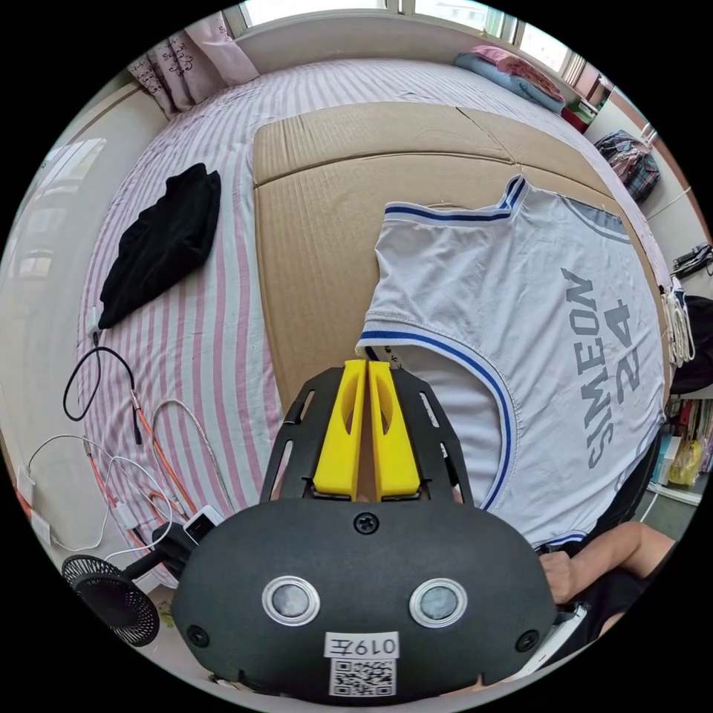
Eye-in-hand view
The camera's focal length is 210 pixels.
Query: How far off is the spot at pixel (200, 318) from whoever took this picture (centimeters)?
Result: The depth is 34.9 cm.
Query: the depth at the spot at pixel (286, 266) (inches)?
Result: Around 13.2 in.
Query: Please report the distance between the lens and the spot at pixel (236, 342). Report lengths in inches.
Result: 13.5 in, roughly.
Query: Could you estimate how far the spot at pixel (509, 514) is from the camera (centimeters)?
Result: It's roughly 27.1 cm from the lens.
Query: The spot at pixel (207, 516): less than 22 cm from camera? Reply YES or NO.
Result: NO.
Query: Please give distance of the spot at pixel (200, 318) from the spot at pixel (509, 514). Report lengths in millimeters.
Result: 721 mm or so.
